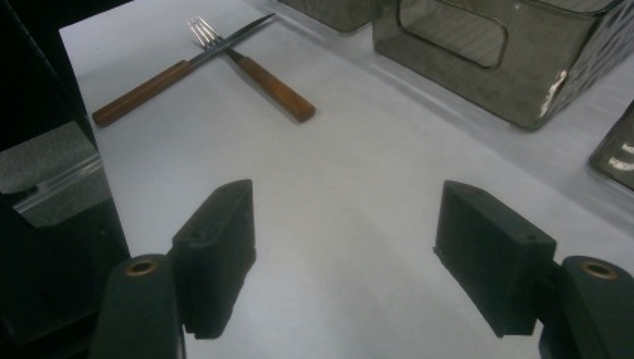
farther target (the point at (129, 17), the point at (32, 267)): point at (129, 17)
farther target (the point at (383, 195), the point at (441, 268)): point at (383, 195)
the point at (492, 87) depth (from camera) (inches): 8.0
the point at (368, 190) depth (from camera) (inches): 7.9
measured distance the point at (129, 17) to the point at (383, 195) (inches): 16.1
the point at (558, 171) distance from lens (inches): 7.3
